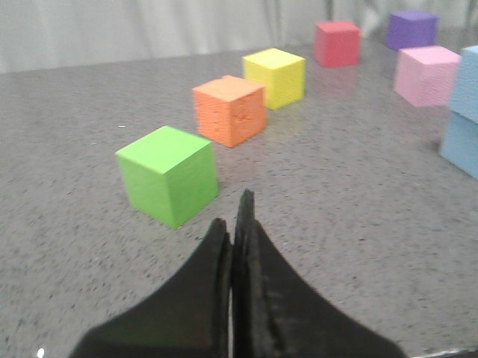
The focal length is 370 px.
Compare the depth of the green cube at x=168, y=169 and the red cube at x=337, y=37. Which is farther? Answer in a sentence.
The red cube, it's more distant.
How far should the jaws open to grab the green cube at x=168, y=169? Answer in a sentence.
It's about 3.3 inches across.
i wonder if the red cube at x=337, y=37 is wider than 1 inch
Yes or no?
Yes
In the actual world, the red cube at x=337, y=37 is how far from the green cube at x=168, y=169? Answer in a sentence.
It's about 17.5 inches.
